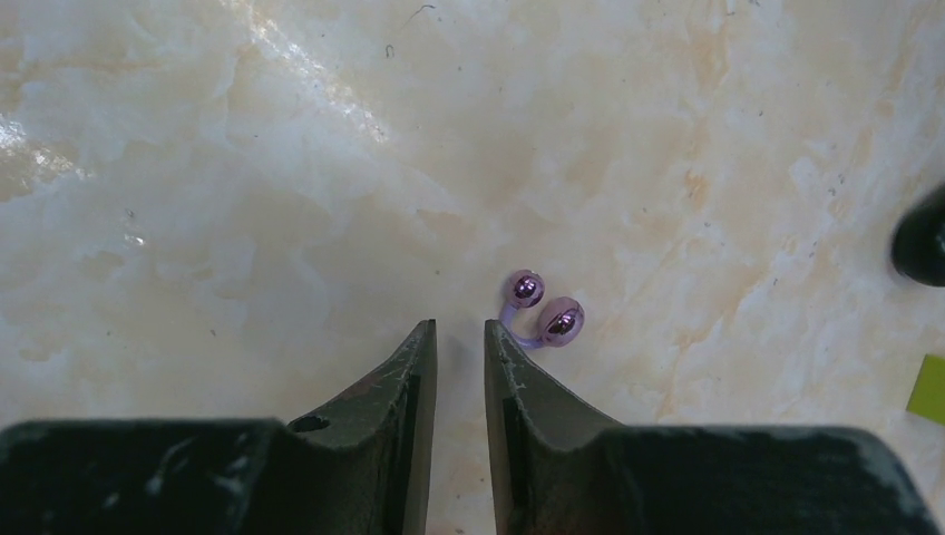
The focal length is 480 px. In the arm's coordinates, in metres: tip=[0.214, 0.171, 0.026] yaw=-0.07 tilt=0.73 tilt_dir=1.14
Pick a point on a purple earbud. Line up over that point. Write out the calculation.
Purple earbud: pixel (562, 314)
Going straight down, the gripper lands at: (445, 321)
Error right in the picture ≈ 0.043 m
Error up in the picture ≈ 0.001 m
Picture right, in the arm's axes = (cos(yaw), sin(yaw)) = (cos(-0.07), sin(-0.07)) = (0.998, -0.070)
Picture up, in the arm's axes = (-sin(yaw), cos(yaw)) = (0.070, 0.998)
Move = error right * picture right + error up * picture up = 0.043 * (0.998, -0.070) + 0.001 * (0.070, 0.998) = (0.043, -0.002) m
New position = tip + move = (0.214, 0.171) + (0.043, -0.002) = (0.257, 0.169) m
Length of the move = sqrt(0.043^2 + (-0.002)^2) = 0.043 m
Lined up before the move (within 0.02 m)? 0.043 >= 0.02, so no
